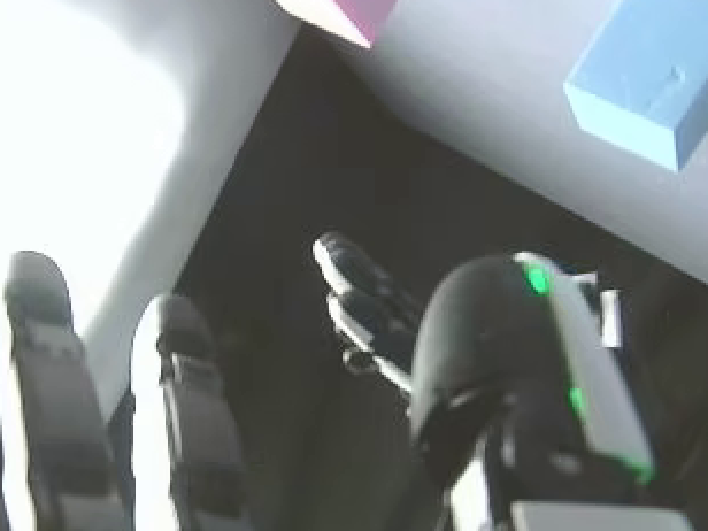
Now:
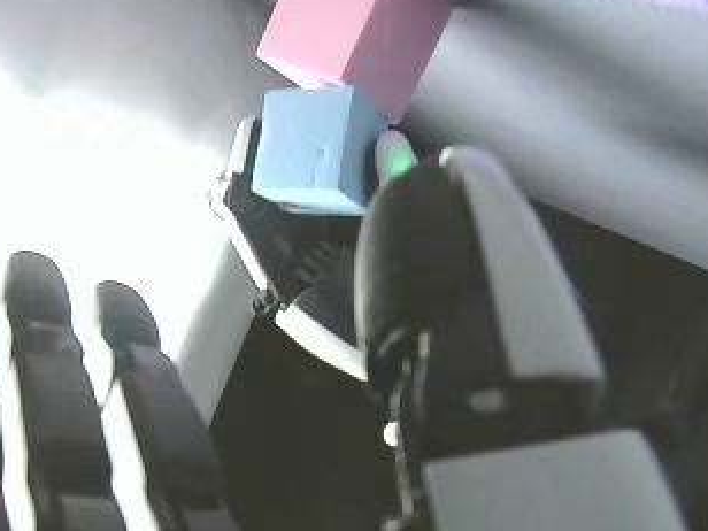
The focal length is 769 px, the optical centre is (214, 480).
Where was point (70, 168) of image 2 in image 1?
[5, 61]
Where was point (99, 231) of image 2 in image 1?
[32, 135]
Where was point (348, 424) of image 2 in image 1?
[273, 370]
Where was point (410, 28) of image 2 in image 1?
out of view
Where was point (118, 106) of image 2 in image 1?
out of view
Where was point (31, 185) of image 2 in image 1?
out of view
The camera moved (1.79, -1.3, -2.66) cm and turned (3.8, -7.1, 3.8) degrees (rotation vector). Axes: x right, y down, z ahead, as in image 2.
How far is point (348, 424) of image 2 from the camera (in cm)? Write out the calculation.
Same point in image 1: (273, 370)
Lens distortion: small
With the camera's turn undone = (273, 370) rotated by (-3.8, 7.1, -3.8) degrees = (364, 413)
Parallax in x = 364 − 348 = 16 px
Pixels from centre = 364 − 214 = 150 px
Depth = (focal length × move right − pixels from centre × move ahead) ÷ parallax = (769 × 1.79 − 150 × (-2.66)) ÷ 16 = (1376.51 − (-399)) ÷ 16 = 1775.51 ÷ 16 = 111.0 cm
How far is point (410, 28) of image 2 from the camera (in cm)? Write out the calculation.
Same point in image 1: out of view, so can't triangulate
Estimated depth ≈ 47.4 cm
